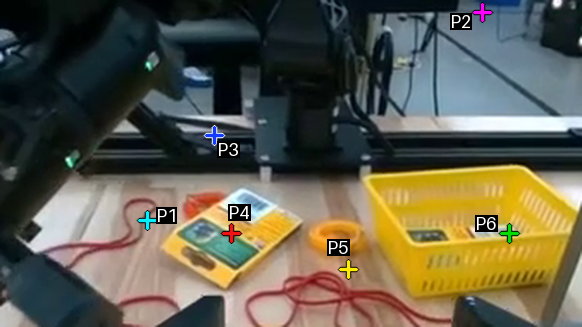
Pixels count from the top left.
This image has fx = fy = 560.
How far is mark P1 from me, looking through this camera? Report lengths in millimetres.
512
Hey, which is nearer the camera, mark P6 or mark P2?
mark P6
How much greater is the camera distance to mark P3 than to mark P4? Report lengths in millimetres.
179
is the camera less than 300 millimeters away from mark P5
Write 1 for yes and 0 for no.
0
